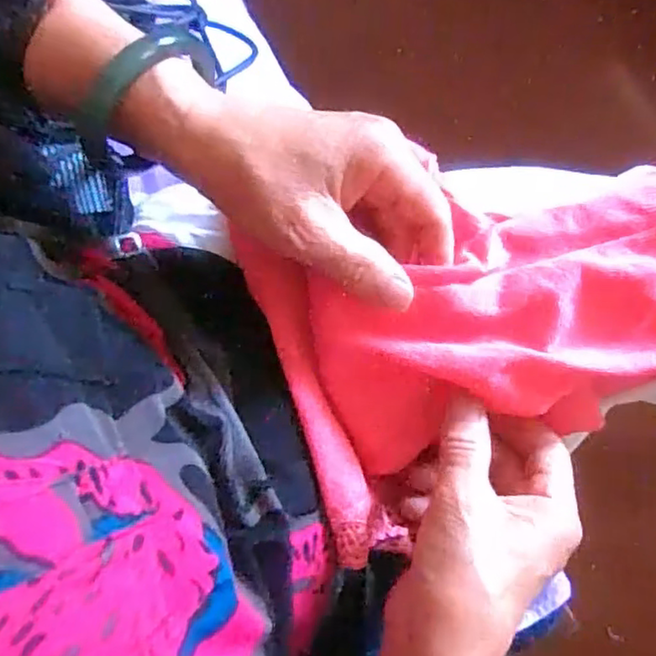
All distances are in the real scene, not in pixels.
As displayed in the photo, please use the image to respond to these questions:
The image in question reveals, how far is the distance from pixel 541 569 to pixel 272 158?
199 mm

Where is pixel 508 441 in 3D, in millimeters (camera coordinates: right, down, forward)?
(93, 57, 316)

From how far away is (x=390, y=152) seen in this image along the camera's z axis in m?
0.252

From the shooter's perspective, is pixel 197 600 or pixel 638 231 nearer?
pixel 197 600

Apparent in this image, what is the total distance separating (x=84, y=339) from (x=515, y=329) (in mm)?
178

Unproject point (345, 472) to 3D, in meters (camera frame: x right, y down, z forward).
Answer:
(0.010, 0.065, 0.295)

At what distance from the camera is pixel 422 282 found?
27.3 centimetres

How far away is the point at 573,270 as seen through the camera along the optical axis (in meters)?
0.287

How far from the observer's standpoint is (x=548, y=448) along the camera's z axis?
0.296 m

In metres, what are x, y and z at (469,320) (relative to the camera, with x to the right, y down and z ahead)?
(0.066, -0.004, 0.281)

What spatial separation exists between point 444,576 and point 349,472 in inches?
2.59

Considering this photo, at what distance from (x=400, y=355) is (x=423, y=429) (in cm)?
4.3

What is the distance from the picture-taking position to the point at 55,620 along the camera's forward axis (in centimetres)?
17.4

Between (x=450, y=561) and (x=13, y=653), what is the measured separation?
5.95 inches

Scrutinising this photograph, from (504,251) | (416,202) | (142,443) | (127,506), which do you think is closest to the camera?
(127,506)

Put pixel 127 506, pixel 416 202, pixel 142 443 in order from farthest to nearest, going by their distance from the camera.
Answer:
pixel 416 202 → pixel 142 443 → pixel 127 506

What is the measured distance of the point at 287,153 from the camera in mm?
243

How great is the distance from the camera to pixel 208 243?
330mm

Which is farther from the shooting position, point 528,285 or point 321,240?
point 528,285

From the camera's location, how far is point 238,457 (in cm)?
27.2

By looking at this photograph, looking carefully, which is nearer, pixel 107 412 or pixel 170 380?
pixel 107 412

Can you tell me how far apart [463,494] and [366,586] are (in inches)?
3.36

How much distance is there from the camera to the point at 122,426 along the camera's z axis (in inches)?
9.02
